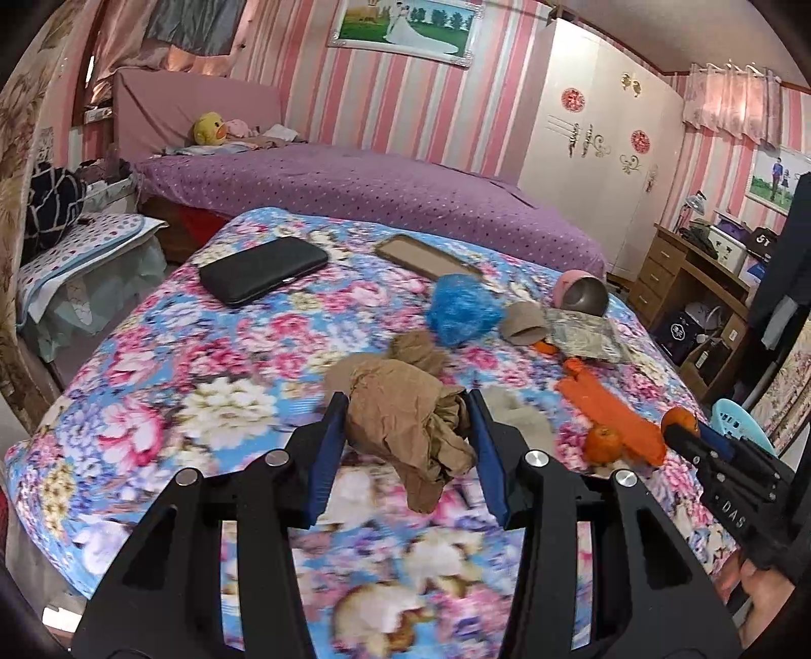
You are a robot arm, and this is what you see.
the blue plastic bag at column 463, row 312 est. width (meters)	0.062
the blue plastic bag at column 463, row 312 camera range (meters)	0.261
